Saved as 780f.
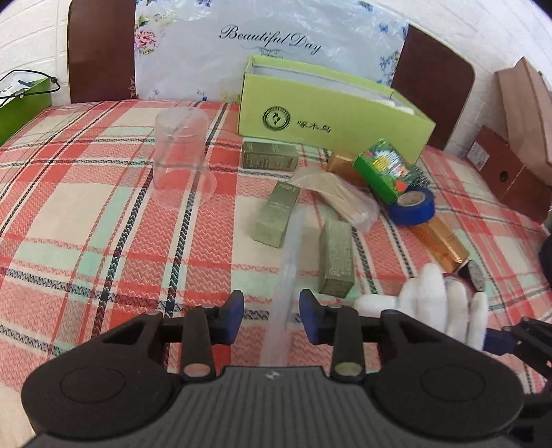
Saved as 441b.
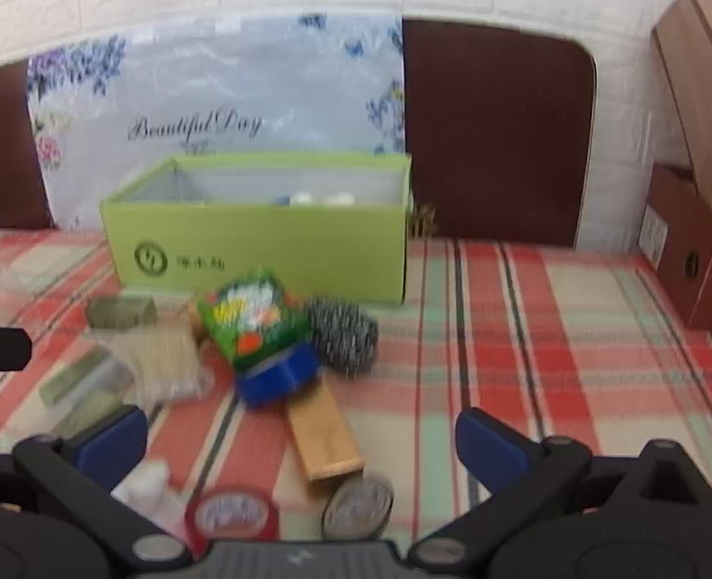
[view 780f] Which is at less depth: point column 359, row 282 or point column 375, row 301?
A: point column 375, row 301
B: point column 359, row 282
A
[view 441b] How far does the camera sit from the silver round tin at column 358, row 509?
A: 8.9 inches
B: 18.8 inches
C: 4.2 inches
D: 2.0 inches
A
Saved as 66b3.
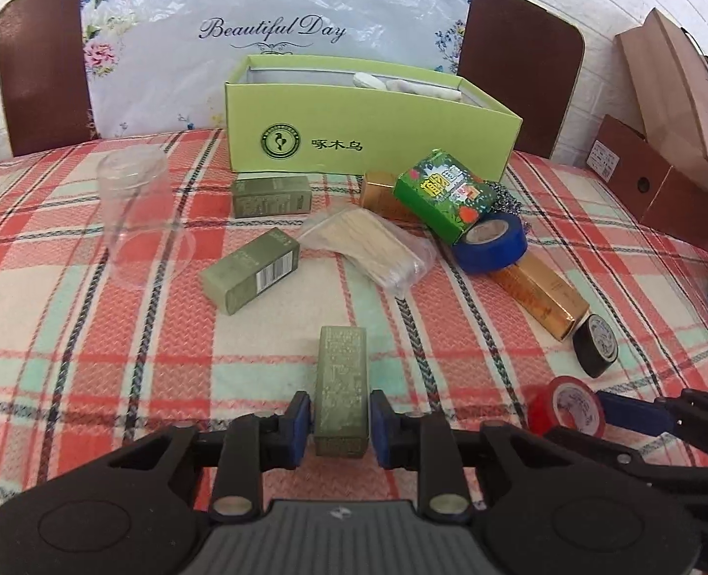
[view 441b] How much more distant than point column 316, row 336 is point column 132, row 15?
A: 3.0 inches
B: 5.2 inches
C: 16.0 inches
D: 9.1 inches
B
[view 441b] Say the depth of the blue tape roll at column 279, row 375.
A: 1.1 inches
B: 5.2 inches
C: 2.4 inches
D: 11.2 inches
D
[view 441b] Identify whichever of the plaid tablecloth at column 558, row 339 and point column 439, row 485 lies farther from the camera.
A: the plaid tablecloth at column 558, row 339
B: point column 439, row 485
A
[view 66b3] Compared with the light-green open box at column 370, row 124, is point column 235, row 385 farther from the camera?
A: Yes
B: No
B
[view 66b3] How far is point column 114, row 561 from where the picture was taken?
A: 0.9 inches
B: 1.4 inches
B
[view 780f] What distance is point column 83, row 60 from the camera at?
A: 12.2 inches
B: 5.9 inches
A
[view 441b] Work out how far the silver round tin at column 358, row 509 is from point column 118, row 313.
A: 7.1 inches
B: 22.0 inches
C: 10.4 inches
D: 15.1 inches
C
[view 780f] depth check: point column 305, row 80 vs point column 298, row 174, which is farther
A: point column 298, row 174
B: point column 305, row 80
B
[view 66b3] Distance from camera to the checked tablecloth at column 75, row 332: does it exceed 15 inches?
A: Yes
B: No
B
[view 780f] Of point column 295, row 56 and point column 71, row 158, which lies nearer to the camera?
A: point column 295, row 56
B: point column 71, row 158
B
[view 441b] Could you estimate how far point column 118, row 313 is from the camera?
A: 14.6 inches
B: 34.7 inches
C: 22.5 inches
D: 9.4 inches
A
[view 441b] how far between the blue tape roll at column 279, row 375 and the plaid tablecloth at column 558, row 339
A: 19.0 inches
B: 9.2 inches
B
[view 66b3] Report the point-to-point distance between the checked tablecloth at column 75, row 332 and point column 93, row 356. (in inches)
1.1 inches.
